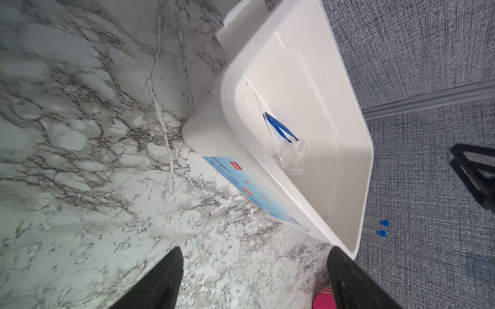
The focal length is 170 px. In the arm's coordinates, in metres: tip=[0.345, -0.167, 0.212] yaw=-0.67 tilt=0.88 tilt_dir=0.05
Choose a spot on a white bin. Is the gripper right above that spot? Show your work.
White bin: pixel (286, 70)
Going straight down, the gripper lands at: (155, 206)
Gap right in the picture ≈ 0.182 m
Gap up in the picture ≈ 0.217 m
Picture right, in the arm's axes = (cos(yaw), sin(yaw)) = (cos(-0.67), sin(-0.67)) = (0.784, -0.621)
Picture up, in the arm's axes = (-sin(yaw), cos(yaw)) = (0.621, 0.784)
Move = gap right × picture right + gap up × picture up = 0.182 × (0.784, -0.621) + 0.217 × (0.621, 0.784) = (0.277, 0.057) m
Goal = tip + move = (0.345, -0.167) + (0.277, 0.057) = (0.622, -0.110) m
Length of the move = √(0.277² + 0.057²) = 0.283 m
Lined up (within 0.02 m)? 0.283 ≥ 0.02, so no
